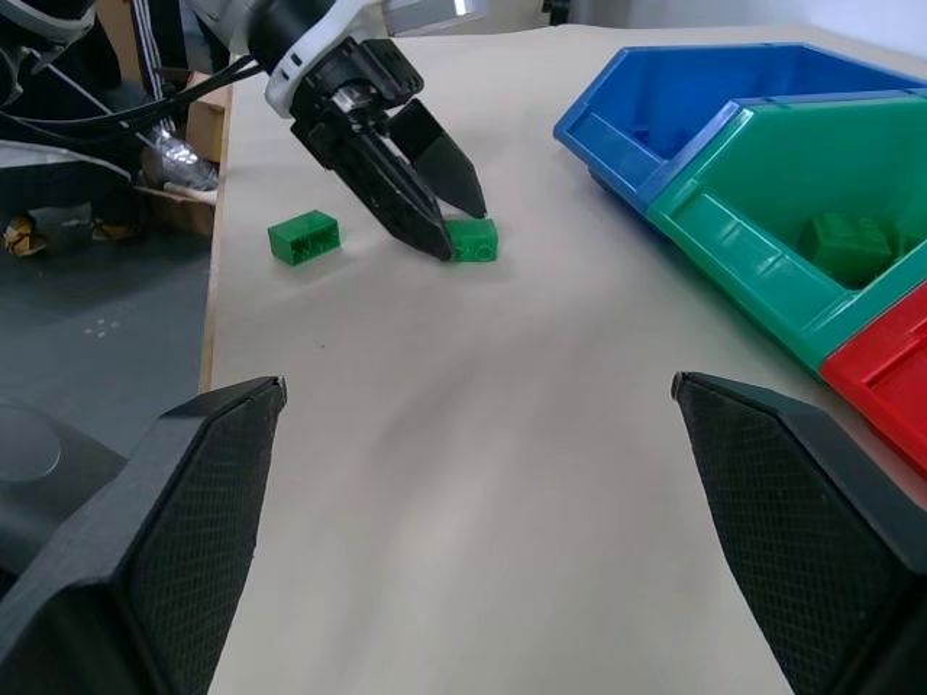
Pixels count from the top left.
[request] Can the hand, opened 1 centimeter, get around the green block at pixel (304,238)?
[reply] No.
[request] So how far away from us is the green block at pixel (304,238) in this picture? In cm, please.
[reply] 28.1 centimeters.
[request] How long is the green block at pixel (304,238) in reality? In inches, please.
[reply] 1.3 inches.
